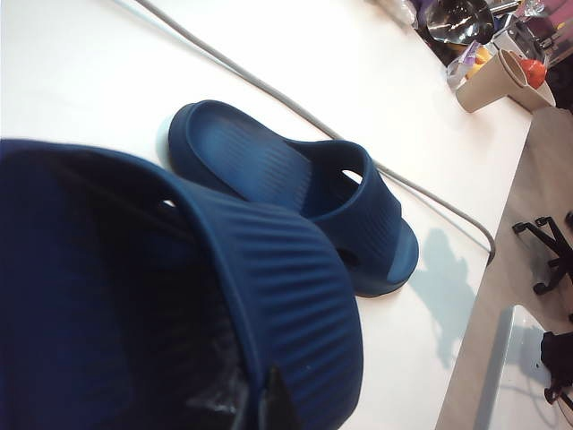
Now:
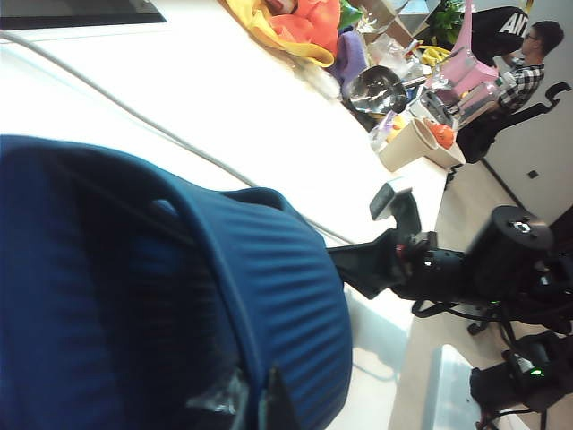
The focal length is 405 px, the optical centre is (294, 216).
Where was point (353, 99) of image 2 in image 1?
[430, 27]
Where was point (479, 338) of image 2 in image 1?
[545, 298]
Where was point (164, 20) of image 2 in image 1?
out of view
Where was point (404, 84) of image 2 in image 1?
[492, 10]
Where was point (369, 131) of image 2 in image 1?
[446, 64]
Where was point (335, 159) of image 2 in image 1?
[405, 96]
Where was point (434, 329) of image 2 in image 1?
[497, 286]
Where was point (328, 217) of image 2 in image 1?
[394, 161]
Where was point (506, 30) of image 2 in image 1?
out of view
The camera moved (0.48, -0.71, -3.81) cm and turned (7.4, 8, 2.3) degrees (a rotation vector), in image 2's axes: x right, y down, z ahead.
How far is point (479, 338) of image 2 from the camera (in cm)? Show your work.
Same point in image 1: (545, 298)
Lens distortion: small
With the camera's turn undone = (545, 298) rotated by (-7.4, -8, -2.3) degrees = (483, 337)
Parallax in x = 483 - 479 = 4 px, too small to triangulate
Depth by eye ≈ 232.8 cm
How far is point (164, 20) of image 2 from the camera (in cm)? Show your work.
Same point in image 1: out of view, so can't triangulate
Depth by eye ≈ 59.7 cm
